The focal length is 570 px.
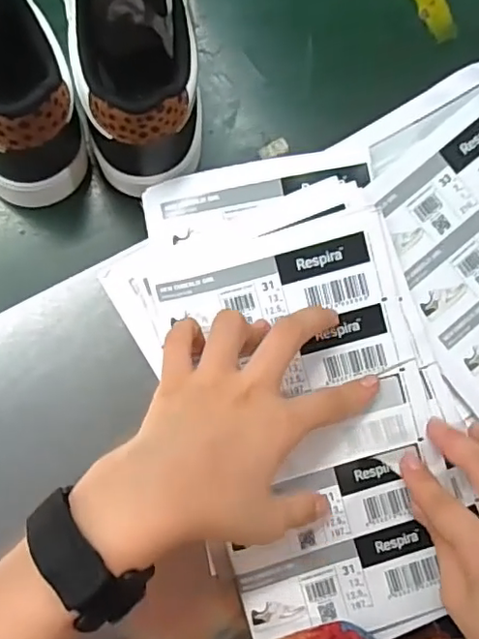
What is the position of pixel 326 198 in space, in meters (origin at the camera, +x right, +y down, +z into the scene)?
(0.050, -0.069, 0.356)

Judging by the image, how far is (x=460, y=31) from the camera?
0.435 m

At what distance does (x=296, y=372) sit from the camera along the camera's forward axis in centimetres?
34.1

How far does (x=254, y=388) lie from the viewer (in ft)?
0.962

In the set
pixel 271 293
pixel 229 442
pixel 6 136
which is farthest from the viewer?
pixel 271 293

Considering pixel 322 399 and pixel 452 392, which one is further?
pixel 452 392

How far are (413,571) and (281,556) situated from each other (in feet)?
0.264

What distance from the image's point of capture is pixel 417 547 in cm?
33.2

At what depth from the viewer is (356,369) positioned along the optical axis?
0.348 meters

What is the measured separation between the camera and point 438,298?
36.2 cm

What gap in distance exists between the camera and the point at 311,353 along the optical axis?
1.136ft

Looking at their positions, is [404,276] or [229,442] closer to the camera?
[229,442]

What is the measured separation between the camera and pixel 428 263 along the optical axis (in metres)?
0.363

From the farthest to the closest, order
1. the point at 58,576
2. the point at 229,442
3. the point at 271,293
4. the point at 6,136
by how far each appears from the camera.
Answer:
the point at 271,293 > the point at 6,136 > the point at 229,442 > the point at 58,576

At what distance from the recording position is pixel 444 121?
38.1 cm

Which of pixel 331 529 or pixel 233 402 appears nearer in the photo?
pixel 233 402

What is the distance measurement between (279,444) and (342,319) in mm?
103

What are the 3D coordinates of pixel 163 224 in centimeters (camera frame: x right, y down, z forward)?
(-4.7, -5.5, 35.1)

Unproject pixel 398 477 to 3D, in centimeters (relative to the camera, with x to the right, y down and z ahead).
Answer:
(9.4, 9.5, 33.8)

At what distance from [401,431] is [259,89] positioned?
0.255 metres

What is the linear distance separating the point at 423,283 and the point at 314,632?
213 mm

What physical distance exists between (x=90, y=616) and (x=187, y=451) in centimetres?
8.1

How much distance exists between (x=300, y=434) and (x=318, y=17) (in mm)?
307
